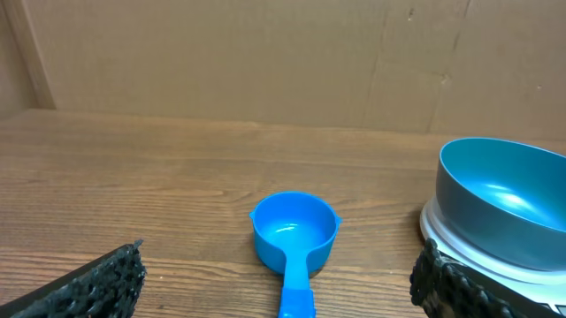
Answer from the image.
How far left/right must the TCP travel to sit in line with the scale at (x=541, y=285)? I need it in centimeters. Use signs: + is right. 23.4
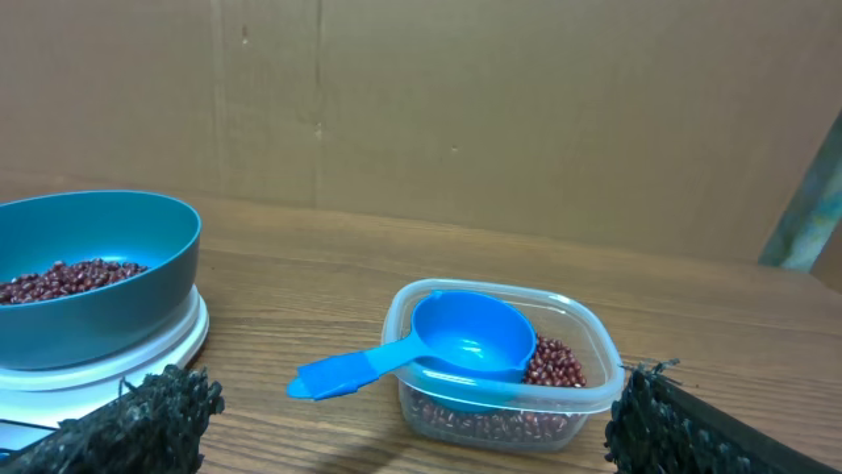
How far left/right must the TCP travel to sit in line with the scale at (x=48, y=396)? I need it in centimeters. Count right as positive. -23.3
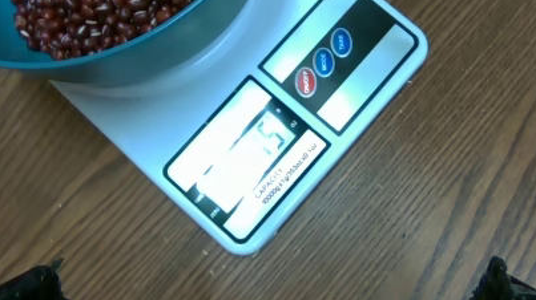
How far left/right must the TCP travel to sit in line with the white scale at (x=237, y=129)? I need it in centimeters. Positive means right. -1.9
